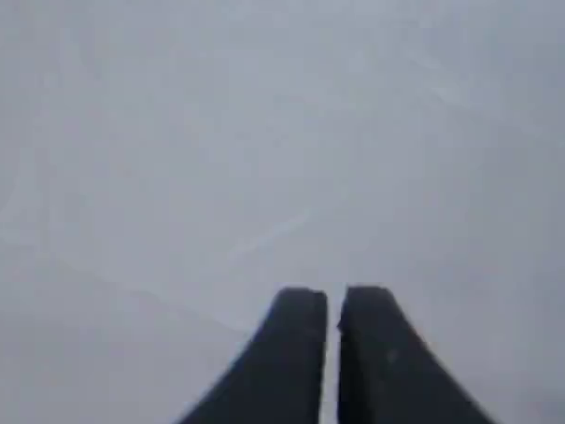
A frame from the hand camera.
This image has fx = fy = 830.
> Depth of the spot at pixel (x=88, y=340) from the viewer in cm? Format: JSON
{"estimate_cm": 58.2}
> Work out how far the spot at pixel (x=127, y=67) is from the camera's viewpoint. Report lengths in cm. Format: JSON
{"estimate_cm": 56.3}
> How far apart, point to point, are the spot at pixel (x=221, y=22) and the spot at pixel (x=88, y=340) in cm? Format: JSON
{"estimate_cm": 23.5}
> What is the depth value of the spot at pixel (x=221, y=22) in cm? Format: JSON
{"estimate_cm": 56.5}
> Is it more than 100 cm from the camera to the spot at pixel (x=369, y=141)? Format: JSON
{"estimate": false}
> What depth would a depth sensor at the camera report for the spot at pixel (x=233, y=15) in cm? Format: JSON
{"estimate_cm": 56.5}
